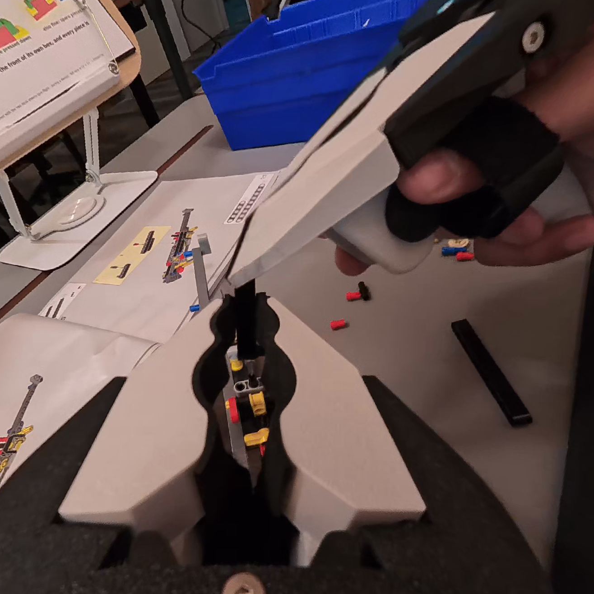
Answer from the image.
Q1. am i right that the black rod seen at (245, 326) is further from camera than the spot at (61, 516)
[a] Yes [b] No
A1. [a]

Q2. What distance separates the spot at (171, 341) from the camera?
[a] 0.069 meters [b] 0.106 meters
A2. [b]

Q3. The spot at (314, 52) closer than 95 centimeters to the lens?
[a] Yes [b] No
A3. [a]

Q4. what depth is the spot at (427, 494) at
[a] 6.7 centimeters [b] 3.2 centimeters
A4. [a]

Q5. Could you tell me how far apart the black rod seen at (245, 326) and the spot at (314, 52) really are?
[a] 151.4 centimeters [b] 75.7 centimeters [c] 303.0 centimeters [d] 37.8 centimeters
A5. [d]

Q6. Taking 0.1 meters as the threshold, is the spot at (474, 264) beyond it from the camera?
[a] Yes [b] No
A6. [a]

